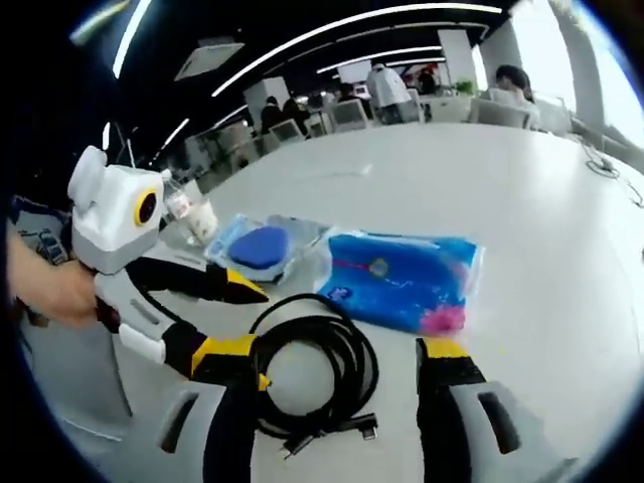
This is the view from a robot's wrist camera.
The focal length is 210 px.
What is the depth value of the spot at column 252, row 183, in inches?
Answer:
~25.8 in.
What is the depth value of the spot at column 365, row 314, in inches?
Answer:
~6.7 in.
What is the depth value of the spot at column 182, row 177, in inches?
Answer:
~160.0 in.
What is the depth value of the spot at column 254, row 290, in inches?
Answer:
~7.5 in.
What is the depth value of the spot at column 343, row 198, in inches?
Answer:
~14.2 in.
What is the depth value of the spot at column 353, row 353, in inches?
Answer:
~5.6 in.
